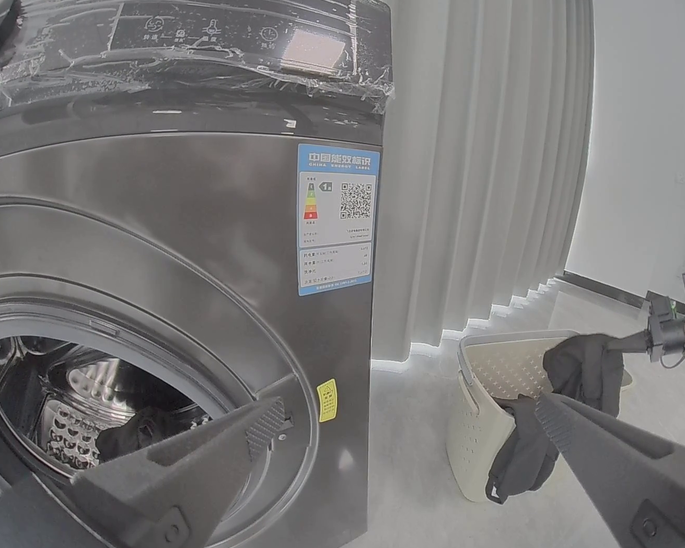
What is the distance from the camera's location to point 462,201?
848 mm

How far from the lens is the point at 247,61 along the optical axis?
0.423 ft

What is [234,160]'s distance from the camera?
0.514 ft

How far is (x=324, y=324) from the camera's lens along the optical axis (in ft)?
0.752

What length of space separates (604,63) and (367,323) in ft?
8.413

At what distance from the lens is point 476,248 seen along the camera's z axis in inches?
40.05

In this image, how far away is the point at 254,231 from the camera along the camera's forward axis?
0.585 feet

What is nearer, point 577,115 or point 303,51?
point 303,51

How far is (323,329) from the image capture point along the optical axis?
0.231m

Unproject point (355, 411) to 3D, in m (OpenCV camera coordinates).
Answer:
(0.009, 0.153, 0.286)

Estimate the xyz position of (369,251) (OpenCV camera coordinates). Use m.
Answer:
(0.022, -0.019, 0.226)

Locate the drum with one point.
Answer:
[126, 433]

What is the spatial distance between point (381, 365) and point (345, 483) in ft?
2.260

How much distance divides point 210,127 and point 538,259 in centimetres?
180.2

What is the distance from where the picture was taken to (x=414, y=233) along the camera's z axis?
2.678ft

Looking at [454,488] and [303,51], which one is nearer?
[303,51]

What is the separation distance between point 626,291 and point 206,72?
2.559m

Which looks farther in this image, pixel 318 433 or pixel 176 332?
pixel 318 433
